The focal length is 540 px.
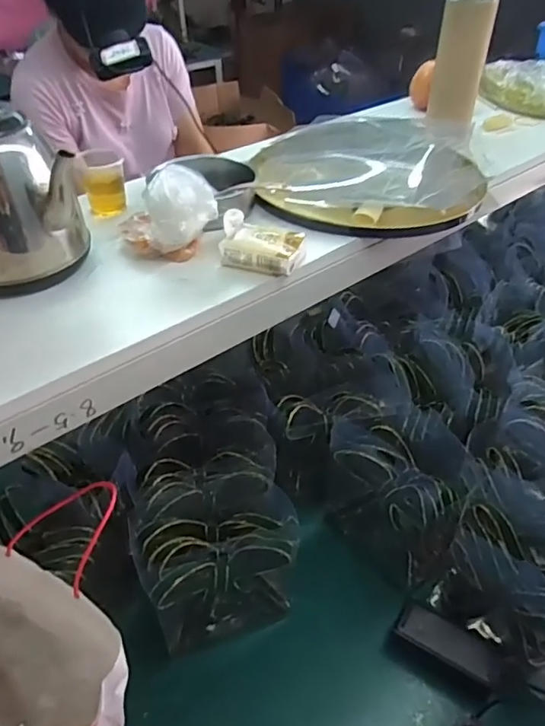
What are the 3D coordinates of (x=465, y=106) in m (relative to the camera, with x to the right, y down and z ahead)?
(0.290, -0.385, 0.807)

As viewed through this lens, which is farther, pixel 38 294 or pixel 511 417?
pixel 511 417

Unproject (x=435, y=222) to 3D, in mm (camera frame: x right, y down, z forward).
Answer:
(194, -167, 639)

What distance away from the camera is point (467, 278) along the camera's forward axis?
1.156 metres

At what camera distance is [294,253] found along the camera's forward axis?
0.529 metres

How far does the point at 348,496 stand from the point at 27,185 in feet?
2.079

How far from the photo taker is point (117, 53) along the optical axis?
95.6 cm

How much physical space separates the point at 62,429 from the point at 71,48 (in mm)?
1001

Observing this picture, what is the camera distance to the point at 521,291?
1059 millimetres

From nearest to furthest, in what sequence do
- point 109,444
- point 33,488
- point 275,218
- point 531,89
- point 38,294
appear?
point 38,294 < point 275,218 < point 33,488 < point 109,444 < point 531,89

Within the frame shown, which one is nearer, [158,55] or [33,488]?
[33,488]

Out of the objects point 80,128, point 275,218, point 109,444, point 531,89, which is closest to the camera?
point 275,218

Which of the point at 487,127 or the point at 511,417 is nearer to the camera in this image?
the point at 511,417

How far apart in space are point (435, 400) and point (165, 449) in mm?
449

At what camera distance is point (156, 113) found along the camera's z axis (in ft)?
4.083

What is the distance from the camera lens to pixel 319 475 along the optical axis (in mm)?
875

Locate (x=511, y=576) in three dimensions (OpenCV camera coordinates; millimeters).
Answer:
(293, 262, 658)

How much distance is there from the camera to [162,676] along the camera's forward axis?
27.08 inches

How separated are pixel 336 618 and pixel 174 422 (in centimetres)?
40.1

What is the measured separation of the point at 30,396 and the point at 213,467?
42.4 cm

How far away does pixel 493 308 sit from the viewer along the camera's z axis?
3.203 ft

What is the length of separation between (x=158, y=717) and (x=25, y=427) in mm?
464

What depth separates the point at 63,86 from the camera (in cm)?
111.1
